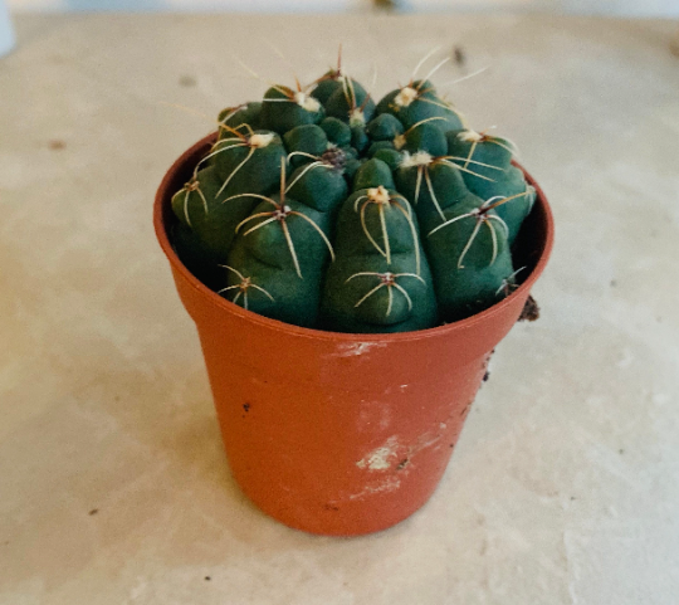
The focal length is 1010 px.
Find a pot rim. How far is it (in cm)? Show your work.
Location: (323, 332)
Endpoints: (165, 253), (531, 287)
Size in pixels = sqrt((531 - 165)**2 + (287 - 253)**2) = 368 px
True size ~ 5.2 cm
Depth = focal length * true size / size in pixels = 1010 * 5.2 / 368 = 14.3 cm
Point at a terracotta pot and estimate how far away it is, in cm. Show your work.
Location: (342, 394)
Endpoints: (210, 382), (467, 409)
Size in pixels = sqrt((467 - 210)**2 + (409 - 382)**2) = 258 px
True size ~ 4.0 cm
Depth = focal length * true size / size in pixels = 1010 * 4.0 / 258 = 15.7 cm
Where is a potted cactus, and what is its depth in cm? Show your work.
Location: (347, 288)
Endpoints: (332, 533), (358, 84)
Size in pixels = sqrt((358 - 332)**2 + (533 - 84)**2) = 450 px
True size ~ 6.6 cm
Depth = focal length * true size / size in pixels = 1010 * 6.6 / 450 = 14.8 cm
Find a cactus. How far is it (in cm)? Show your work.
Location: (353, 209)
Endpoints: (172, 199), (524, 216)
Size in pixels = sqrt((524 - 172)**2 + (216 - 199)**2) = 352 px
True size ~ 5.1 cm
Depth = focal length * true size / size in pixels = 1010 * 5.1 / 352 = 14.6 cm
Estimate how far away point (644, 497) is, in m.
0.194
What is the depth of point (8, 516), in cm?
18.4
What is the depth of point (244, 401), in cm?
16.0
